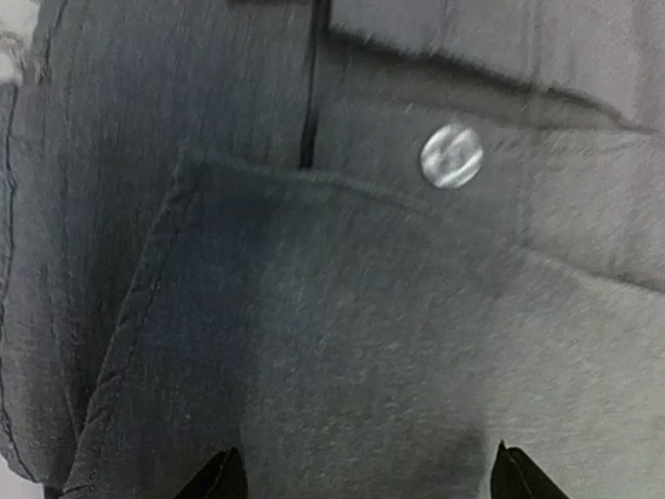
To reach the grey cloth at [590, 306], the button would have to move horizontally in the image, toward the right.
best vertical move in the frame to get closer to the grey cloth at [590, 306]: up
